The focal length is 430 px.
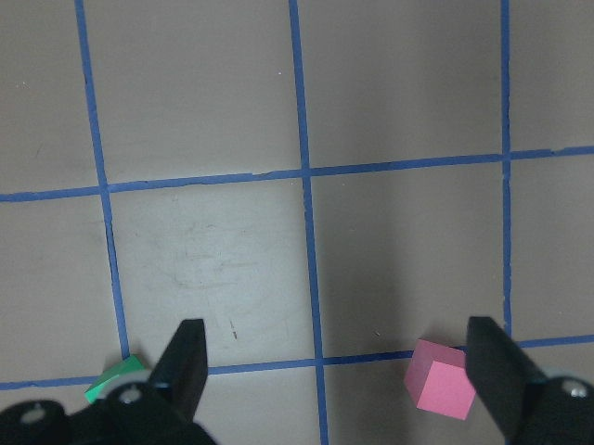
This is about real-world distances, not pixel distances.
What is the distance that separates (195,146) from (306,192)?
5.48 inches

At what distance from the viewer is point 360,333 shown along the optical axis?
1.774 ft

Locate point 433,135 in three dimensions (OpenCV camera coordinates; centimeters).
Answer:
(15.1, -9.9, 50.6)

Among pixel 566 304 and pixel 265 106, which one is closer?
pixel 265 106

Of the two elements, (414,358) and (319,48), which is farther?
(414,358)

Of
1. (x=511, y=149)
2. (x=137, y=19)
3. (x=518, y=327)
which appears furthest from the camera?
(x=518, y=327)

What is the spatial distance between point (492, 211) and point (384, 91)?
0.194 m

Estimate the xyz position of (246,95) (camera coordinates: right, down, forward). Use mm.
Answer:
(-66, -144, 494)

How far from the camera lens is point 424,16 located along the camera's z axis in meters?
0.486

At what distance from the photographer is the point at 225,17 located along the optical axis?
48.1cm

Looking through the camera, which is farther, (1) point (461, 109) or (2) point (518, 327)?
(2) point (518, 327)

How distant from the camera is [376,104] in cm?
49.9

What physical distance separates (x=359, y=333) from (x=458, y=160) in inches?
9.50

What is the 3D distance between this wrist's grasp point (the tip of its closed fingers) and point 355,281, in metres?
0.376

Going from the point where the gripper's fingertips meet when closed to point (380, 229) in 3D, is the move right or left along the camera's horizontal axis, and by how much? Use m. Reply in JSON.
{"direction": "right", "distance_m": 0.080}

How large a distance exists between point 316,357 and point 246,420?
0.405 ft

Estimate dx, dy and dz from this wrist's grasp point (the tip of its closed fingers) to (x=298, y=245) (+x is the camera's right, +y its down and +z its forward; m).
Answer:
(-0.019, -0.010, 0.363)

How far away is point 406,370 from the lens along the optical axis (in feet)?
1.800

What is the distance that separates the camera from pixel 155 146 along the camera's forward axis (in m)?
0.500

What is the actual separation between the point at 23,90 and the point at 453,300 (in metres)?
0.561

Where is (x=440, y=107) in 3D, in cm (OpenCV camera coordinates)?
(15.7, -13.2, 50.2)

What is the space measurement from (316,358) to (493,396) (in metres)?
0.440

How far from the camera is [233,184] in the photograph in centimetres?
50.9

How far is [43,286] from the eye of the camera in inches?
20.51

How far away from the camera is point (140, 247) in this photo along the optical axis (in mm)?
517

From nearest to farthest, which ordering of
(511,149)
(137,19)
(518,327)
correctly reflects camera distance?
1. (137,19)
2. (511,149)
3. (518,327)

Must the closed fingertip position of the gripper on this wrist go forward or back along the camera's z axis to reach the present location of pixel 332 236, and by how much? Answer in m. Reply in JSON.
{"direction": "forward", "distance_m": 0.362}
